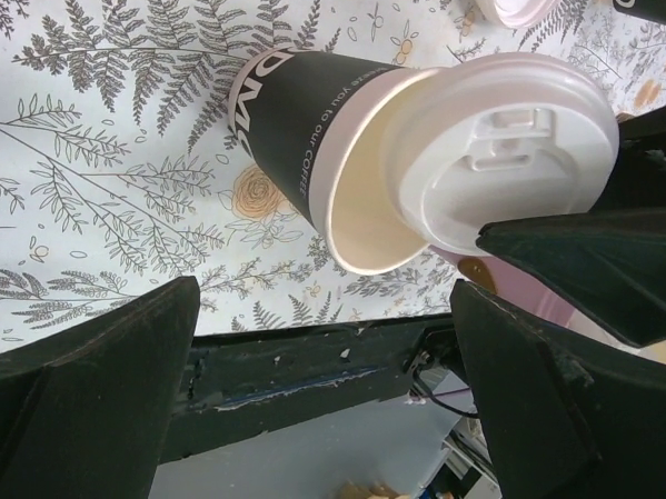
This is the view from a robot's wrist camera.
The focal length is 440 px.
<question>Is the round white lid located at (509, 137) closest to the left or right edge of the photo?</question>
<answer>right</answer>
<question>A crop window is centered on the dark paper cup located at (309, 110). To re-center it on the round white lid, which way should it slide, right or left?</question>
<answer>right</answer>
